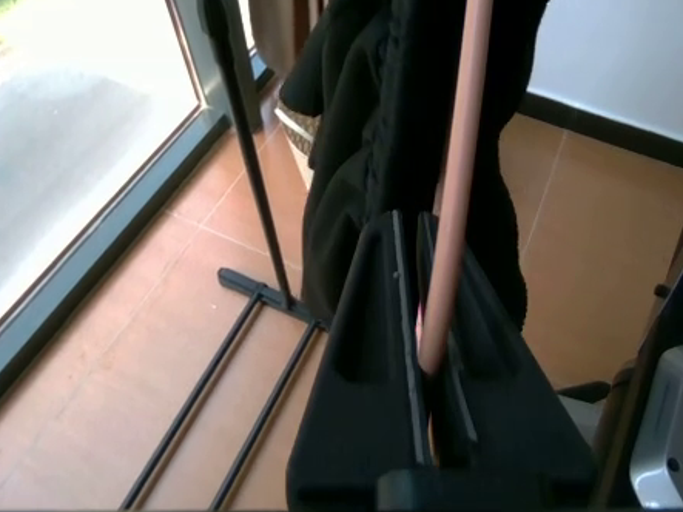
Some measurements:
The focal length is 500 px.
(1) Give the depth of the spot at pixel (x=560, y=36) relative to the camera. Use m.
Solution: 1.34 meters.
(2) I want to know how far the spot at pixel (x=582, y=54) is from the camera. Use m.
Solution: 1.35 meters.
(3) For this image, determine the depth of the spot at pixel (x=582, y=296). Use m.
Solution: 1.25 meters.
(4) How far away does the spot at pixel (x=649, y=11) sit from the point where this was shot in m?
Solution: 1.18 meters.
(5) What's the distance to the spot at pixel (x=54, y=381) from the camera position in m?
Solution: 1.18 meters.
(6) Tell me the distance between the spot at pixel (x=57, y=357) and the spot at pixel (x=560, y=36). Use m.
Solution: 1.53 meters.
